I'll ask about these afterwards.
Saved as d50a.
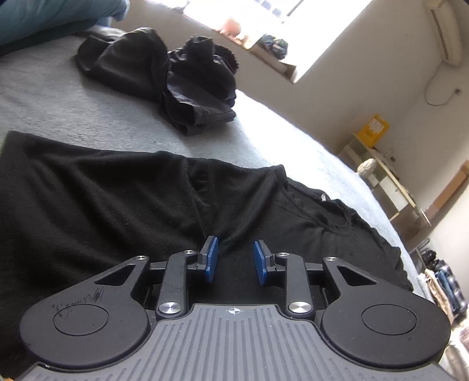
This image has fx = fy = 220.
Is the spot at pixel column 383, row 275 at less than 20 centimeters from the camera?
No.
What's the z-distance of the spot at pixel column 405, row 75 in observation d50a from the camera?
123.3 centimeters.
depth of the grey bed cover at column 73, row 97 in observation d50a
16.3 centimeters.
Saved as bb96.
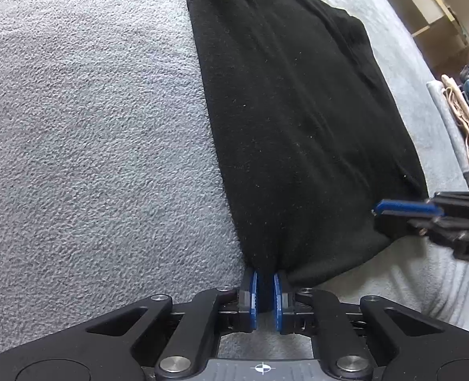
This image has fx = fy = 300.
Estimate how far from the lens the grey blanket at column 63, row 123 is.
15.0 centimeters.
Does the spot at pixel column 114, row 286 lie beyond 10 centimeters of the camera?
Yes.
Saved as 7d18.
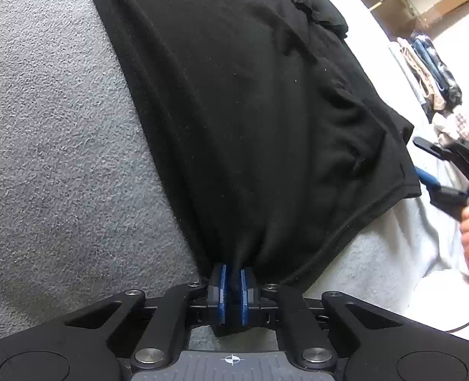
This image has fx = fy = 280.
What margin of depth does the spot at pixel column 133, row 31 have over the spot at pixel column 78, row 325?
8.4 centimeters.
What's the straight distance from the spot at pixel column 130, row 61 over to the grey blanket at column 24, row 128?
7.3 centimeters.
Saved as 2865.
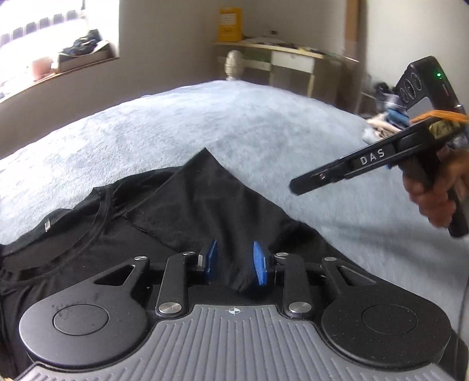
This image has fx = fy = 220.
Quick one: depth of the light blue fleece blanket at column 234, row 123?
40.8 centimeters.
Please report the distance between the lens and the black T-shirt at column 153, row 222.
20.5 centimeters.
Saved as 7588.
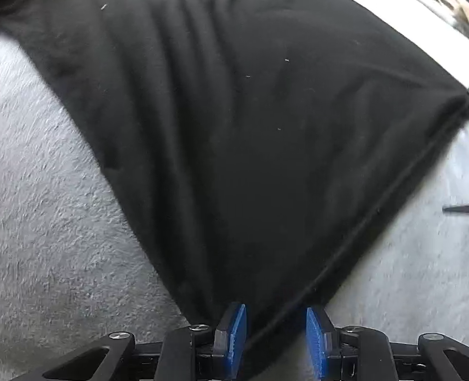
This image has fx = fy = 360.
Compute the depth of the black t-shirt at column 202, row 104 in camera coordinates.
24.0 centimeters.
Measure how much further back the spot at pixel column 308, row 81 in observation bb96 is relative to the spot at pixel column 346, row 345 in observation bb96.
17.9 centimeters.
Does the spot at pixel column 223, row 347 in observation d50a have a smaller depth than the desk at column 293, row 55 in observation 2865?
Yes.
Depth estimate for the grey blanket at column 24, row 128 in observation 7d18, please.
10.7 centimeters.
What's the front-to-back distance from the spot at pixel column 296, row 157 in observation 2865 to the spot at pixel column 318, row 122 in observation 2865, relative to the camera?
11.3 centimeters.
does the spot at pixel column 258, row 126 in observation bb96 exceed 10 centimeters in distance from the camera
Yes.
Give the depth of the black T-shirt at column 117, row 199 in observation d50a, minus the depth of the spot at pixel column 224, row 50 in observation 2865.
-115.0 centimeters.
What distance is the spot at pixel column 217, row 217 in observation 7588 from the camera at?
19.8 centimeters.
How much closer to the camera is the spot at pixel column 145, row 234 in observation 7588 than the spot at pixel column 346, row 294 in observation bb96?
3.2 centimeters.
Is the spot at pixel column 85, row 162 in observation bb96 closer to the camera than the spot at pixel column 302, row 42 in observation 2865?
Yes.
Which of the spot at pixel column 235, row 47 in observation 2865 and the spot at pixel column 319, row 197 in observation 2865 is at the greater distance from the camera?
The spot at pixel column 235, row 47 in observation 2865.
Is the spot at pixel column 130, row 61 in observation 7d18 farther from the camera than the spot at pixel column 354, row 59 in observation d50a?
No.
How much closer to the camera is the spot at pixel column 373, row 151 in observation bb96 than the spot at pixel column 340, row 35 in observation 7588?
9.5 centimeters.
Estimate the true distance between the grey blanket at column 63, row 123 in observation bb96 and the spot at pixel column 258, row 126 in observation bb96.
12.6 centimeters.
